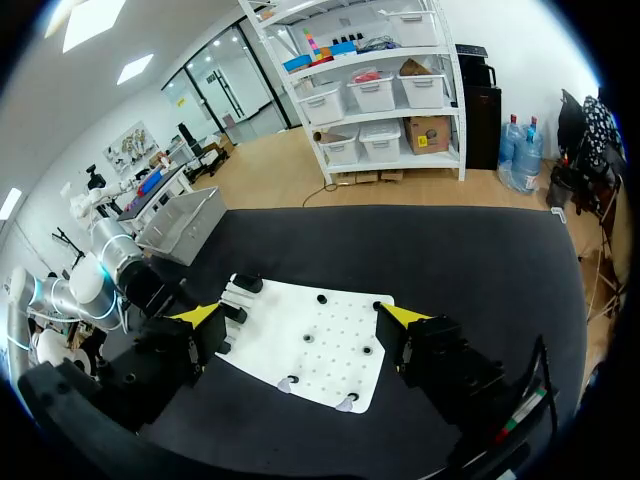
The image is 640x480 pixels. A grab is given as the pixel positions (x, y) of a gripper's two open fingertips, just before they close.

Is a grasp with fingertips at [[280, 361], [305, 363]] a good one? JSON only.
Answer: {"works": false, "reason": "misses"}

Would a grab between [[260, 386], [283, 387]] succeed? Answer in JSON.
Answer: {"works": false, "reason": "finger_hits_object"}

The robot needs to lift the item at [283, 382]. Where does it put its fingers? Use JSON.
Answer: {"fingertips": [[289, 401], [294, 366]]}

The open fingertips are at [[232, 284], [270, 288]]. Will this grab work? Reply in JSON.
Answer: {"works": true}

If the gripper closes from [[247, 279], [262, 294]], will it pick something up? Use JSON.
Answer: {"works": false, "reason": "finger_hits_object"}

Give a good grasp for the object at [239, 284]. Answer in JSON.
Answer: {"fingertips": [[245, 297], [255, 274]]}

